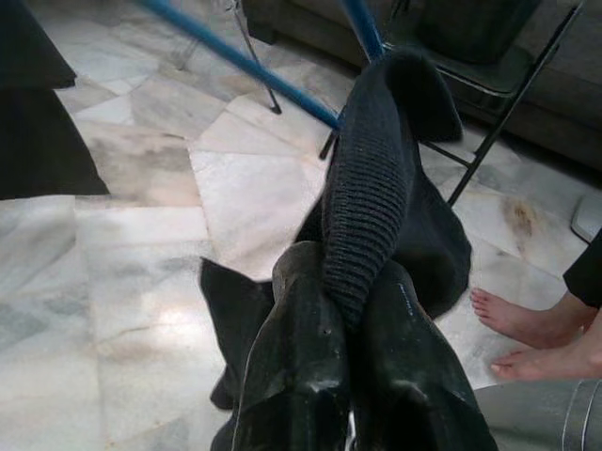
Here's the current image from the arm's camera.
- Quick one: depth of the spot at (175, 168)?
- 1143 millimetres
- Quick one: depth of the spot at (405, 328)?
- 62 millimetres
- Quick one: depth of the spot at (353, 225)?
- 71 millimetres
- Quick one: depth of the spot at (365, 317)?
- 65 millimetres
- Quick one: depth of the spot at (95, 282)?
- 888 millimetres
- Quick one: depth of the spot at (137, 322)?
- 844 millimetres
